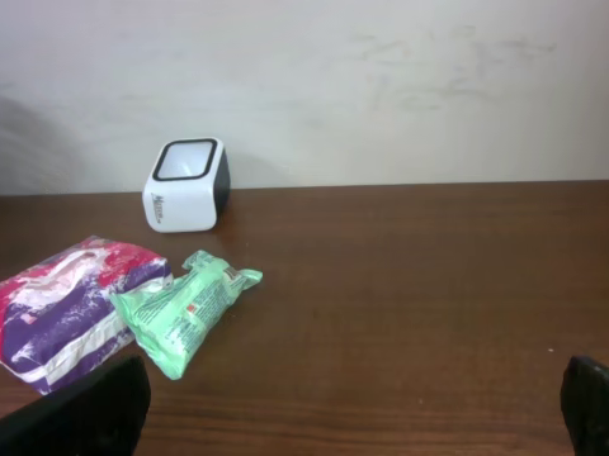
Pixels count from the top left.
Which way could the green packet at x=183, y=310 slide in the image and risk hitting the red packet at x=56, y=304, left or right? Left
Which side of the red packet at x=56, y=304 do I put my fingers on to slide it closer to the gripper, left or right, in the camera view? Left
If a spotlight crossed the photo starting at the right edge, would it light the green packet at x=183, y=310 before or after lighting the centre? After
